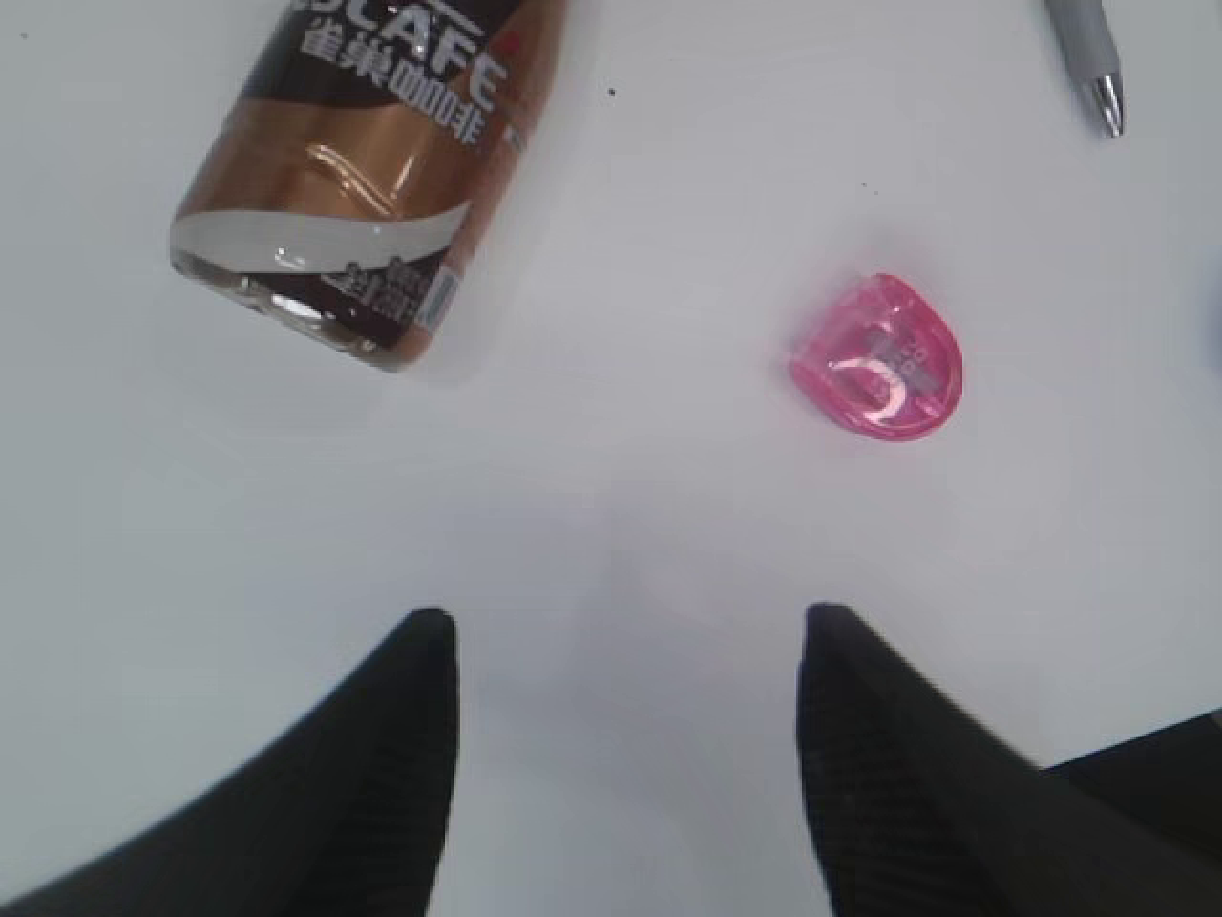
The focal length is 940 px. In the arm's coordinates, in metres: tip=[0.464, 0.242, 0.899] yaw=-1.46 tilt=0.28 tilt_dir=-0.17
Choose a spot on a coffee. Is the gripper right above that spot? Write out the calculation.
Coffee: pixel (373, 163)
Spot straight below the gripper: (582, 497)
Offset right in the image ≈ -0.044 m
Offset up in the image ≈ 0.075 m
Image right, in the arm's axes = (cos(yaw), sin(yaw)) = (cos(-1.46), sin(-1.46)) = (0.111, -0.994)
Image up, in the arm's axes = (-sin(yaw), cos(yaw)) = (0.994, 0.111)
Move = offset right × image right + offset up × image up = -0.044 × (0.111, -0.994) + 0.075 × (0.994, 0.111) = (0.070, 0.052) m
Goal = tip + move = (0.464, 0.242) + (0.070, 0.052) = (0.534, 0.294) m
Distance to move = √(0.070² + 0.052²) = 0.087 m
Lined up (within 0.02 m)? 0.087 ≥ 0.02, so no
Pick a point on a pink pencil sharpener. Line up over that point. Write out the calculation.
Pink pencil sharpener: pixel (879, 358)
Spot straight below the gripper: (582, 497)
Offset right in the image ≈ 0.076 m
Offset up in the image ≈ 0.038 m
Image right, in the arm's axes = (cos(yaw), sin(yaw)) = (cos(-1.46), sin(-1.46)) = (0.111, -0.994)
Image up, in the arm's axes = (-sin(yaw), cos(yaw)) = (0.994, 0.111)
Move = offset right × image right + offset up × image up = 0.076 × (0.111, -0.994) + 0.038 × (0.994, 0.111) = (0.046, -0.071) m
Goal = tip + move = (0.464, 0.242) + (0.046, -0.071) = (0.510, 0.171) m
Distance to move = √(0.046² + (-0.071)²) = 0.085 m
Lined up before moving (within 0.02 m)? 0.085 ≥ 0.02, so no
